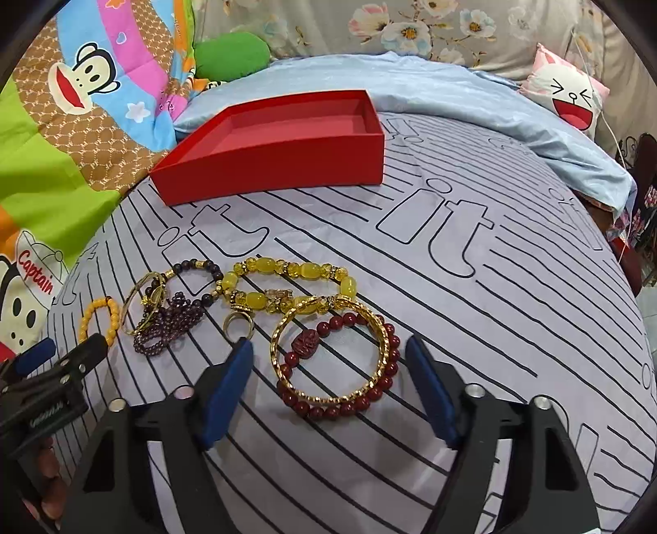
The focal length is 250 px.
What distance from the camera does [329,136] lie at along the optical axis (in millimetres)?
182

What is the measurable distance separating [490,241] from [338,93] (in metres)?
0.33

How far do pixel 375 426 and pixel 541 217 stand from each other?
0.24 metres

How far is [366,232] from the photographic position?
186mm

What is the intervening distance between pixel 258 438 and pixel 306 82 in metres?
0.64

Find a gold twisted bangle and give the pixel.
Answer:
[328,353]

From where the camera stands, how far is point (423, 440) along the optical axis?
99 mm

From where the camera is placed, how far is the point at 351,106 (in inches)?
13.78

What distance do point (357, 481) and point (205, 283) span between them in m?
0.16

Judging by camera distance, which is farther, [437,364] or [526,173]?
[526,173]

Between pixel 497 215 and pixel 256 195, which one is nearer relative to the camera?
pixel 497 215

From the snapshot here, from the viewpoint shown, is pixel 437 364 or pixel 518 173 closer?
pixel 437 364

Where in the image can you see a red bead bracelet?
(352, 369)

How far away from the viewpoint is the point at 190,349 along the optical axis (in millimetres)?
140

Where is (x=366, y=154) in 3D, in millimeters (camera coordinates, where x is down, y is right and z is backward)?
(-102, 30, -194)

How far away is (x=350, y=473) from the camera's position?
0.306 ft

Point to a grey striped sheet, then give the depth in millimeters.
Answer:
[472,311], 139 millimeters

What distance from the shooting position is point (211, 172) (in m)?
0.21

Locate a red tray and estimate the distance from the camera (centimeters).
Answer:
(287, 160), 20.2 centimeters

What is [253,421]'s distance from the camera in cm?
11.2

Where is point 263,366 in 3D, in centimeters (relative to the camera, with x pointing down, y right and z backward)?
(4.9, -3.6, -13.1)

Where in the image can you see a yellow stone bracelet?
(287, 287)
